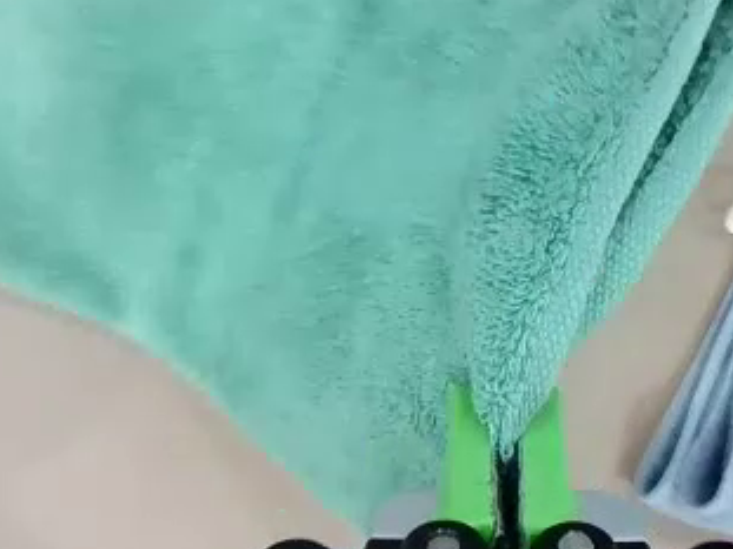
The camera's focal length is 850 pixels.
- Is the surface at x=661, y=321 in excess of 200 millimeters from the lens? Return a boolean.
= True
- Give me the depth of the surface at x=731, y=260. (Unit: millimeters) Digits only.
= 379
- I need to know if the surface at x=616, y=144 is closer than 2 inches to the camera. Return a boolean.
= False
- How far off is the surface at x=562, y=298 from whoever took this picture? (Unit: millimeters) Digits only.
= 133
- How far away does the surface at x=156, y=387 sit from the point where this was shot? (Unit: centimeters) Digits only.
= 35.4
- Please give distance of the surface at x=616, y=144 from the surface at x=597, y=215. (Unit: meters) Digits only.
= 0.012
